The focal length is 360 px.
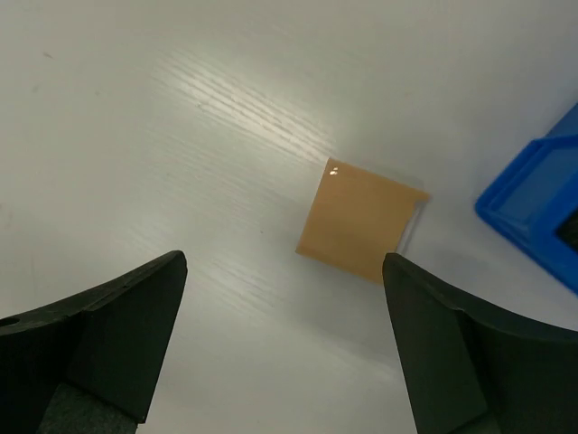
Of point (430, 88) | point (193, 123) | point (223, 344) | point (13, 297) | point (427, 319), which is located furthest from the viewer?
point (13, 297)

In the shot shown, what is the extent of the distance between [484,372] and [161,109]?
24.2cm

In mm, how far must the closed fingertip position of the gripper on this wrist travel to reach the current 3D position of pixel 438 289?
67

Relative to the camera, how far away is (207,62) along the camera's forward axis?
0.234m

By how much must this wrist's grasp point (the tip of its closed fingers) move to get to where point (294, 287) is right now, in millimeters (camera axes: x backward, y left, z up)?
(-101, -4, -33)

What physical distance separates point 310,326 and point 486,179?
6.02 inches

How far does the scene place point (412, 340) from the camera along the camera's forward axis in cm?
11.3

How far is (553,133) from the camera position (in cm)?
20.6

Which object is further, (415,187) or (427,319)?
(415,187)

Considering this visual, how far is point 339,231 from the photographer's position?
233 millimetres

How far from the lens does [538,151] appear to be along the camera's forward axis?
19.7 centimetres

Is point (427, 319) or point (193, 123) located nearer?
point (427, 319)

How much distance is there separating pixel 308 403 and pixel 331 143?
0.191m

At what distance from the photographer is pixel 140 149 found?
251 millimetres

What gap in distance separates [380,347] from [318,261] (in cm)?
7.5

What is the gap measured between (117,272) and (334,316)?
167 mm

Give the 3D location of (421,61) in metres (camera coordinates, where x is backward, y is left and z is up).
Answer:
(-0.215, -0.076, 0.093)

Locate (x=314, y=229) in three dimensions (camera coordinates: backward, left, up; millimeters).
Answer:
(-235, -12, -10)

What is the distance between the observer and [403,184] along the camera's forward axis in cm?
22.3

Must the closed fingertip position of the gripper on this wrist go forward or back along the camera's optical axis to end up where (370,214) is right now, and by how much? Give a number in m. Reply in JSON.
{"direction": "forward", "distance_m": 0.079}

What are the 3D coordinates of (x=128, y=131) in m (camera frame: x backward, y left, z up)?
(-0.250, 0.120, 0.059)

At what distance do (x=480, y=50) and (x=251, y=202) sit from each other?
17.1 centimetres

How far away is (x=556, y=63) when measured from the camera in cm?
20.5

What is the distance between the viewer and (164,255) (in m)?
0.136

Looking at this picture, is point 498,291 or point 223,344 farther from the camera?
point 223,344

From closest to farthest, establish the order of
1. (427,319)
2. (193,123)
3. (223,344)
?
(427,319) → (193,123) → (223,344)

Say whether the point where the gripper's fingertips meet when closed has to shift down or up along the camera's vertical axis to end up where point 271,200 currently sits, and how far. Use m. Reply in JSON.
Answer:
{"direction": "up", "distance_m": 0.029}
